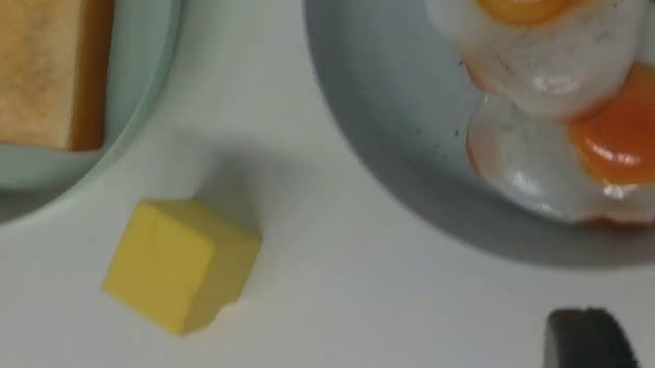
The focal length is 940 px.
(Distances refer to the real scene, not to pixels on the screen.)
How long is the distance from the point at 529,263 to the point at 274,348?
10.6 cm

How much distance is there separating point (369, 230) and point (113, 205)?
0.355 ft

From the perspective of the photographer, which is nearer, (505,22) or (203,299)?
(505,22)

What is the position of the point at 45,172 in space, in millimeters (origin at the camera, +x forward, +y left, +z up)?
(386, 113, 5)

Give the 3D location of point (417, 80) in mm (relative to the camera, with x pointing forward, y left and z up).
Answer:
(325, -31, 36)

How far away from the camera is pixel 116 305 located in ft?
1.231

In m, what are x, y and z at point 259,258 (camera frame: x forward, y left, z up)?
(0.352, 0.025, -0.027)

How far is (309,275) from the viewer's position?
344mm

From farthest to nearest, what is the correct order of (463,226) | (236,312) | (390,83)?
(236,312) > (390,83) > (463,226)

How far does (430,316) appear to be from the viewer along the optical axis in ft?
1.068

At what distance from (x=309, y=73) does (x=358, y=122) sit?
0.035 meters

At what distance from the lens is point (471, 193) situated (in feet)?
1.035

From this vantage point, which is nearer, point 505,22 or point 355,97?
point 505,22

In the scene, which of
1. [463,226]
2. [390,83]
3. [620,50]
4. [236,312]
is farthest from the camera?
[236,312]

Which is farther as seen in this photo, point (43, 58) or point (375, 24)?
point (43, 58)

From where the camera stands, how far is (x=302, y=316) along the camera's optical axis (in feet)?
1.129

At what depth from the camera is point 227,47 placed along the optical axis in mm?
358

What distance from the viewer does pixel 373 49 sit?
1.081ft

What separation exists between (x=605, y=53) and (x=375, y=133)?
3.20 inches

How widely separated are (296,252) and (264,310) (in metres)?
0.025

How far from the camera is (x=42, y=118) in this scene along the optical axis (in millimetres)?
366

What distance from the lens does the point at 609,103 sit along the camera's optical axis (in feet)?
0.951

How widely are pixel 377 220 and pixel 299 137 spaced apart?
4.3 centimetres
